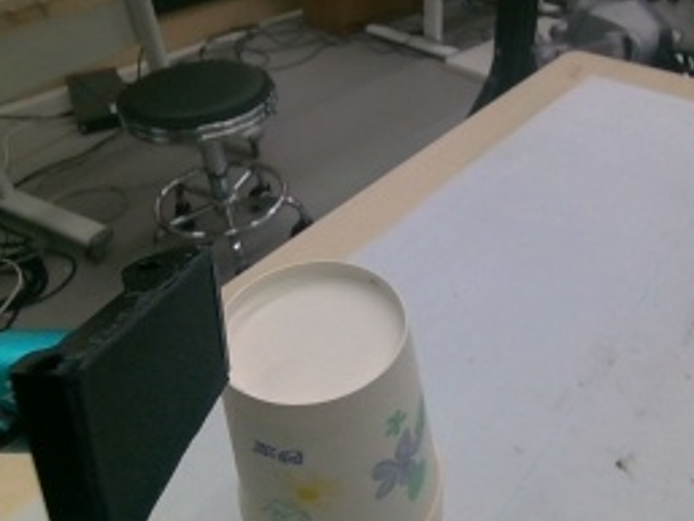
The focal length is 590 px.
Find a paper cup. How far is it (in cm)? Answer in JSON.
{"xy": [336, 460], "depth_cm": 15.3}
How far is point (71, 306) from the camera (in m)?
1.322
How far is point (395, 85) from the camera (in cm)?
216.2
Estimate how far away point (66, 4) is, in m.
1.545
